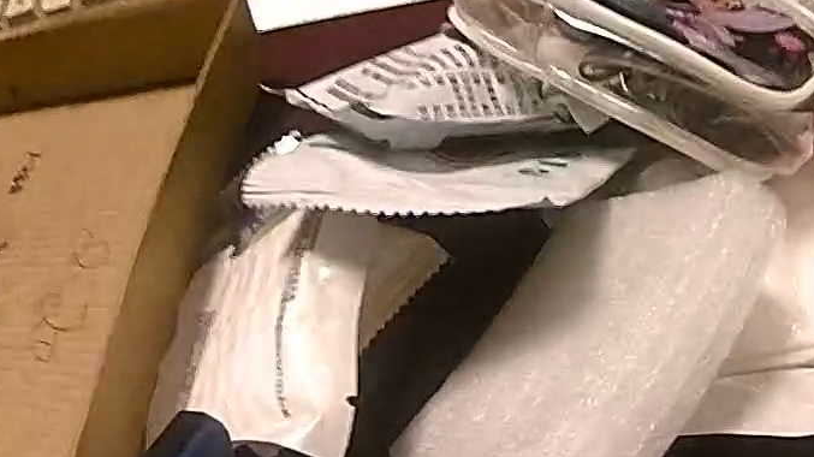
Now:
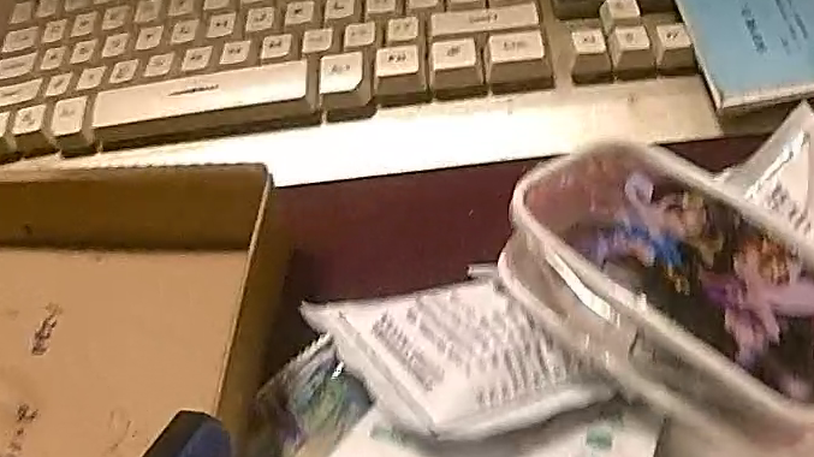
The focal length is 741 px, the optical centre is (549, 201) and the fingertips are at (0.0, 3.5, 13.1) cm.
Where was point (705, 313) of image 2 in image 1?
[653, 17]
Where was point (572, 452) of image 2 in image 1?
[522, 165]
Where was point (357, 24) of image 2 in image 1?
out of view
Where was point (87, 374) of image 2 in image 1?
[58, 202]
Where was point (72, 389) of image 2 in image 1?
[43, 217]
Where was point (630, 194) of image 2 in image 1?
out of view
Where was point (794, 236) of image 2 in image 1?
out of view
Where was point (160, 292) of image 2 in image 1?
[132, 123]
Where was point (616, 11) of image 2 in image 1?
out of view
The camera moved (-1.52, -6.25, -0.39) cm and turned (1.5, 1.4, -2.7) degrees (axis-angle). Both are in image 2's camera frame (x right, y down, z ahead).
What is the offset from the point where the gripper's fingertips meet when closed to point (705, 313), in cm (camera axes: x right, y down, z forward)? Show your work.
Same point in image 1: (653, 17)
Lens distortion: small
Corrected for the turn = (653, 17) rotated by (-1.5, -1.4, 2.7) degrees = (642, 43)
Shift in y = 43 - 313 = -270 px
Pixels from centre = 43 - 201 = -158 px
Depth = (focal length * move down - pixels from centre * move ahead) / shift = (741 * (-6.25) - (-158) * (-0.39)) / (-270) = (-4631.25 - 61.62) / (-270) = -4692.87 / (-270) = 17.4 cm
Right of the camera = (x - centre x) * depth / focal length = (705 - 549) * 17.4 / 741 = 3.7 cm
Down from the camera = (y - centre y) * depth / focal length = (313 - 201) * 17.4 / 741 = 2.6 cm
Offset = (right, down, depth) - fingertips = (3.7, 2.6, 17.4) - (0.0, 3.5, 13.1) = (3.7, -0.9, 4.3) cm
Between the fingers? no
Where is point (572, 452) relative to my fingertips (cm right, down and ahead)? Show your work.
Same point in image 1: (522, 165)
Lens distortion: small
Corrected for the turn = (522, 165) rotated by (-1.5, -1.4, 2.7) degrees = (505, 183)
Shift in y = 183 - 452 = -269 px
Pixels from centre = 183 - 201 = -18 px
Depth = (focal length * move down - pixels from centre * move ahead) / shift = (741 * (-6.25) - (-18) * (-0.39)) / (-269) = (-4631.25 - 7.02) / (-269) = -4638.27 / (-269) = 17.2 cm
Right of the camera ~ 0.6 cm
Down from the camera ~ 6.1 cm
Offset = (right, down, depth) - fingertips = (0.6, 6.1, 17.2) - (0.0, 3.5, 13.1) = (0.6, 2.6, 4.1) cm
Between the fingers? no
